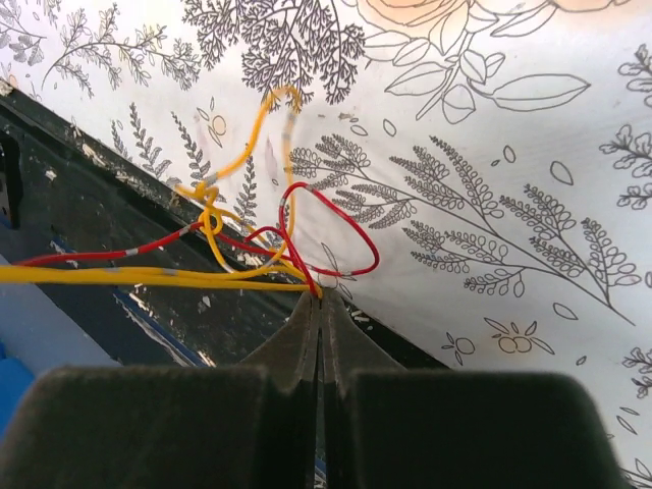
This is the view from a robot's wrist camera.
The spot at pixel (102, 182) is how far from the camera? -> Depth: 22.7 centimetres.
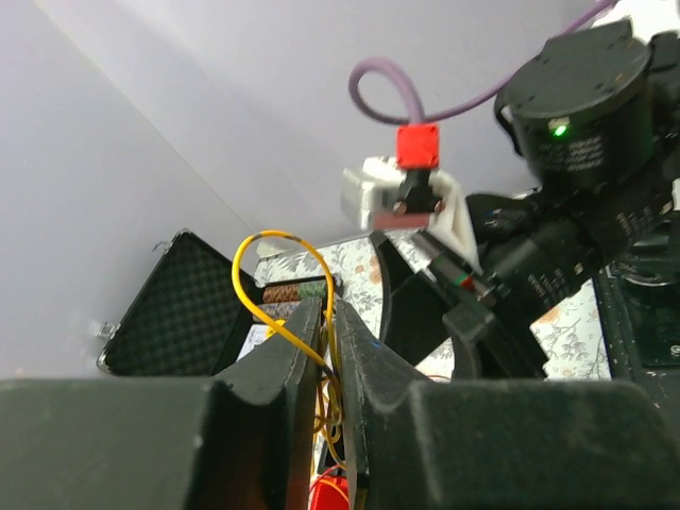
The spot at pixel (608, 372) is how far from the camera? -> Depth: 48.9 centimetres.
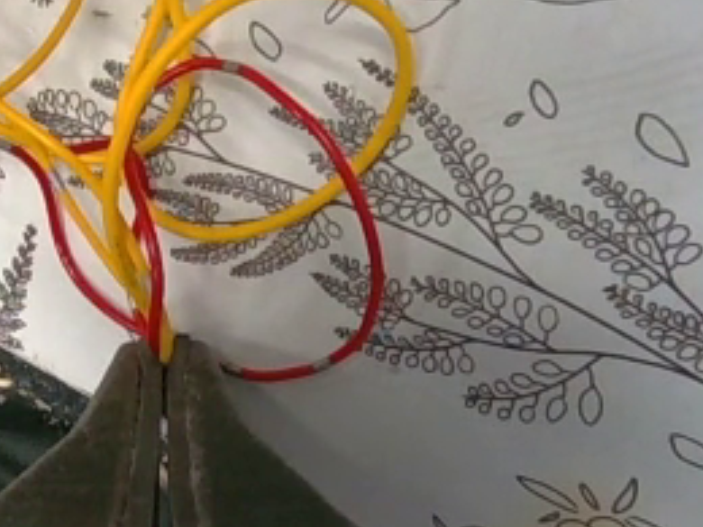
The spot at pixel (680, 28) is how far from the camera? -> Depth: 11.7 centimetres.
